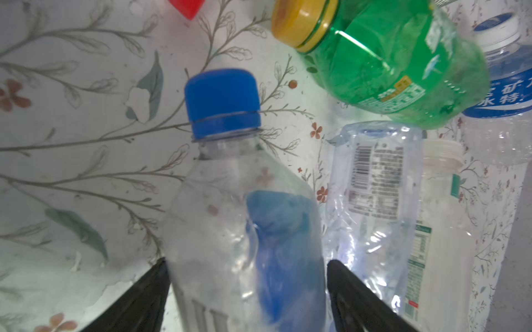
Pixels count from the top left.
Starting your eye at the green bottle near (385,53) in the image and moving it to the yellow cap near (302,18), does your gaze move left or right? Answer in JSON.
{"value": "left"}
If I widen the canvas only on the side opposite where the green bottle near (385,53) lies relative to the gripper, do I extend the left or right edge? Answer in JSON.
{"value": "left"}
